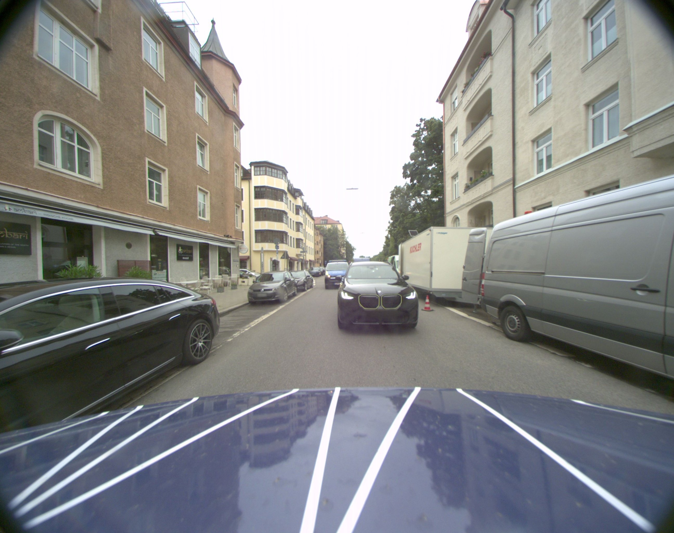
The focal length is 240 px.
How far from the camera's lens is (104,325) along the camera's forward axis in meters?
2.60

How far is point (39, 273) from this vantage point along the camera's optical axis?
735 centimetres

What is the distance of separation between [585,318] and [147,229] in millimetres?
14938

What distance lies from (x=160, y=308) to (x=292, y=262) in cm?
4059

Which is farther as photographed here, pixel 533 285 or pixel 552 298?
pixel 533 285

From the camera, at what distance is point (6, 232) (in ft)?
21.7

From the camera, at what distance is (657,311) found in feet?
8.44

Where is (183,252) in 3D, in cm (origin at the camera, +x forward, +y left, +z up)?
(1370, 897, 94)

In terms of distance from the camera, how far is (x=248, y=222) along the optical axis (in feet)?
115

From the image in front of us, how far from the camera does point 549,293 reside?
12.9 ft

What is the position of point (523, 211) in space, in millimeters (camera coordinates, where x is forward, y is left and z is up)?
(13318, -10413, 3253)

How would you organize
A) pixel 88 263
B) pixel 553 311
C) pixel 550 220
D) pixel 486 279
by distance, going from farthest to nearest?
pixel 88 263 → pixel 486 279 → pixel 550 220 → pixel 553 311

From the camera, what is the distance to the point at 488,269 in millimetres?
5581

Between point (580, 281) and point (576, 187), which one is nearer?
point (580, 281)

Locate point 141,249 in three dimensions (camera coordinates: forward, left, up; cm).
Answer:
(1098, 914, 91)

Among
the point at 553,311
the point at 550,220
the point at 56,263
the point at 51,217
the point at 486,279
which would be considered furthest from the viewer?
the point at 56,263

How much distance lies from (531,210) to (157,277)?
65.1 feet

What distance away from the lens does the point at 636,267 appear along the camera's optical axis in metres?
2.79

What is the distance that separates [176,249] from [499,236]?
1487 cm

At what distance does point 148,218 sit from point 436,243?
13.1 meters

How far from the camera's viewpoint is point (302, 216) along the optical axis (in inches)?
1844

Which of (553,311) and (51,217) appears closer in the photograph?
(553,311)

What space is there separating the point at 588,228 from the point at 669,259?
3.37 feet
